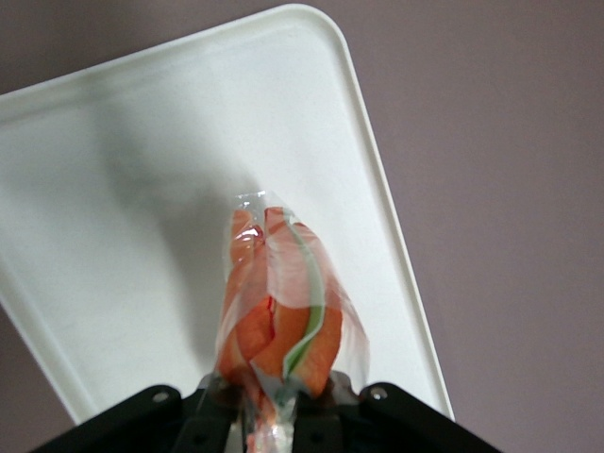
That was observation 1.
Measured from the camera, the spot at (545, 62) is 27.4 centimetres away.
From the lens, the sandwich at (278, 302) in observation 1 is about 11.7 centimetres away.
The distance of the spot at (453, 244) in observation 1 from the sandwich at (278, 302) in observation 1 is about 21.5 centimetres.
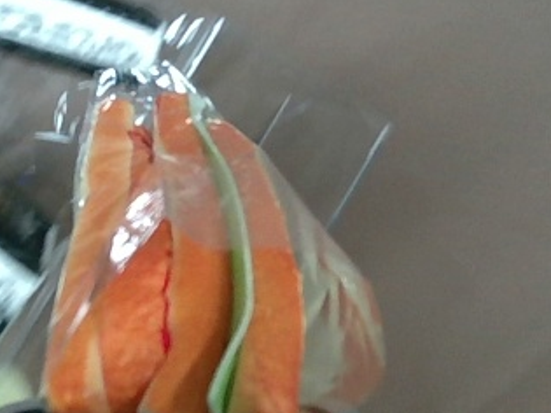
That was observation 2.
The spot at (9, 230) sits 24.3 centimetres from the camera.
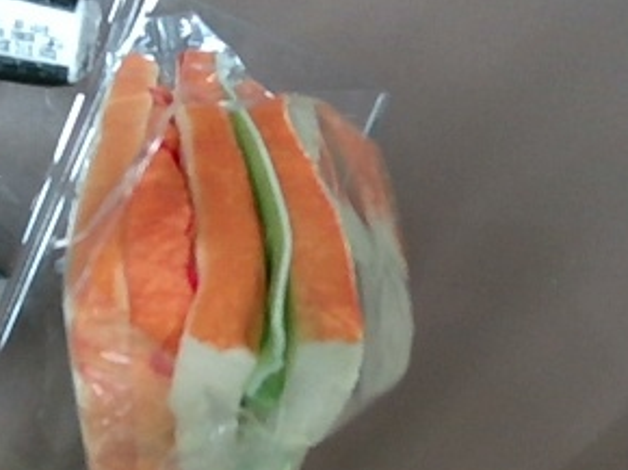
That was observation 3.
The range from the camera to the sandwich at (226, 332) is 13.6 centimetres.
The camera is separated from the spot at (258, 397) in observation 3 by 14.8 centimetres.
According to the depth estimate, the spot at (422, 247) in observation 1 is 28.6 centimetres from the camera.
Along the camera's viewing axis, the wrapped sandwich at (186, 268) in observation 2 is 13.6 centimetres out.
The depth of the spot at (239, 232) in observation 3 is 15.0 centimetres.
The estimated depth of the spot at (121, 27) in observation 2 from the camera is 22.6 centimetres.
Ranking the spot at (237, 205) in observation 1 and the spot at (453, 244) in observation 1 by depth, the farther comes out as the spot at (453, 244) in observation 1.
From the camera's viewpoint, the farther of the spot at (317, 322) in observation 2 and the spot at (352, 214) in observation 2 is the spot at (352, 214) in observation 2.
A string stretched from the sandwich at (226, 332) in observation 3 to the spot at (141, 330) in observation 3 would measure 1.8 centimetres.
